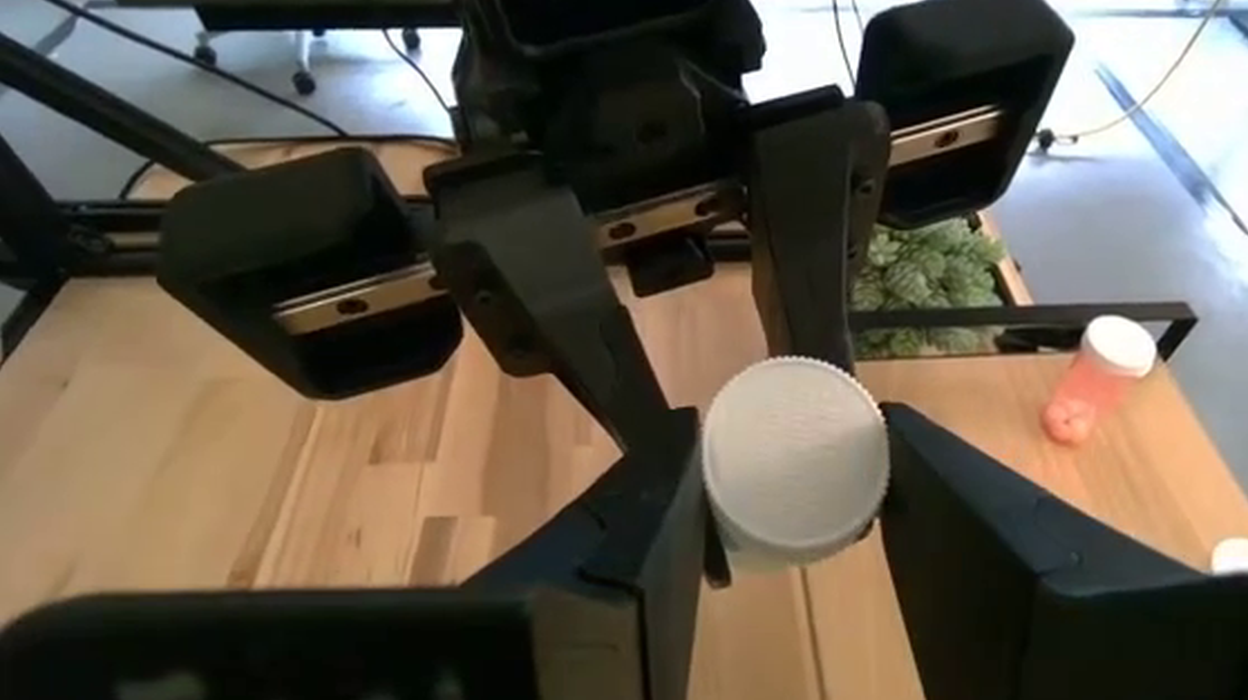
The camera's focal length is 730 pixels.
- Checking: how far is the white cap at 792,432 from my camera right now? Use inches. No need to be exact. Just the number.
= 4
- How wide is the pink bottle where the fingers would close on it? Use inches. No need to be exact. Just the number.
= 1
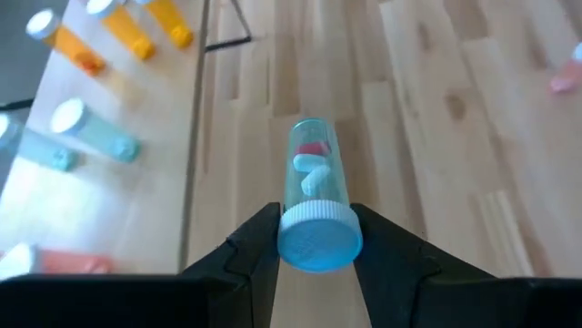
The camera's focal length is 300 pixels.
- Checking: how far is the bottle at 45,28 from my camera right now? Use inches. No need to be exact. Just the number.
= 10
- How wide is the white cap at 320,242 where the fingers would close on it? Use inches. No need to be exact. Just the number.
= 1
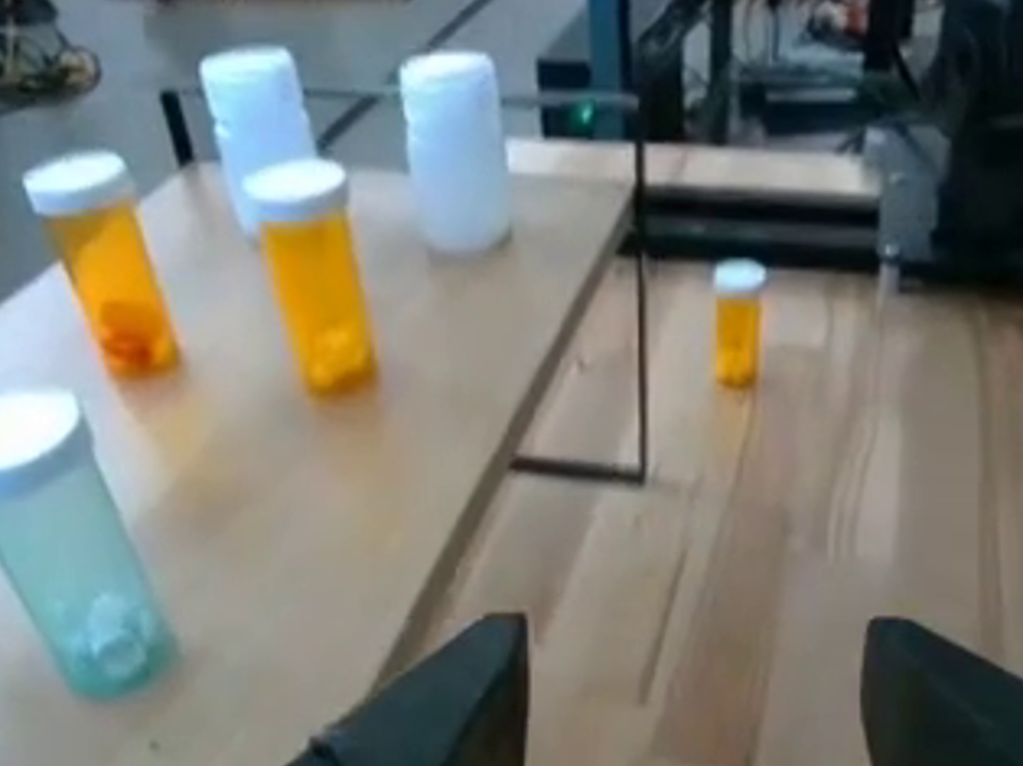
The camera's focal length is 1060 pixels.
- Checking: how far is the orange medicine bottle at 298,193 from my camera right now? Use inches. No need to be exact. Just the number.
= 11
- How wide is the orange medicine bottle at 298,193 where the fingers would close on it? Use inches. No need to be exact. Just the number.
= 1
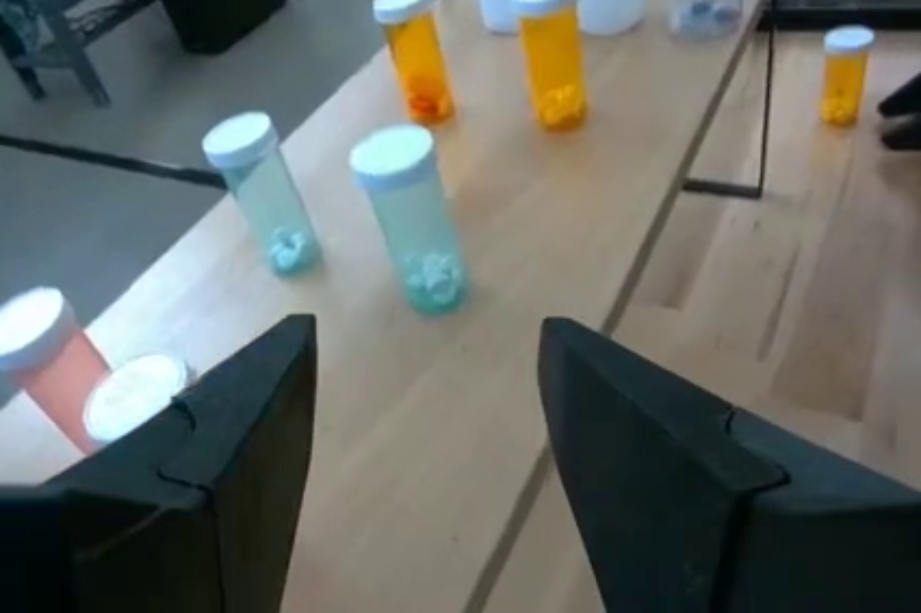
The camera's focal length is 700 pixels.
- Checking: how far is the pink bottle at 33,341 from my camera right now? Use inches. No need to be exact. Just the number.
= 8
